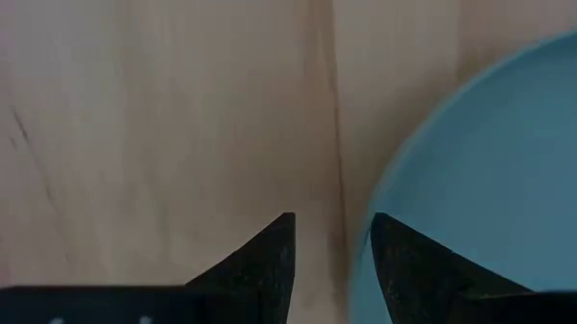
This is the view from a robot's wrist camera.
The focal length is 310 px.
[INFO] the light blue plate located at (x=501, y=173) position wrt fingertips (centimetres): right 7, up 1 and forward 2
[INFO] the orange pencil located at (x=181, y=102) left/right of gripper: Not in the image.
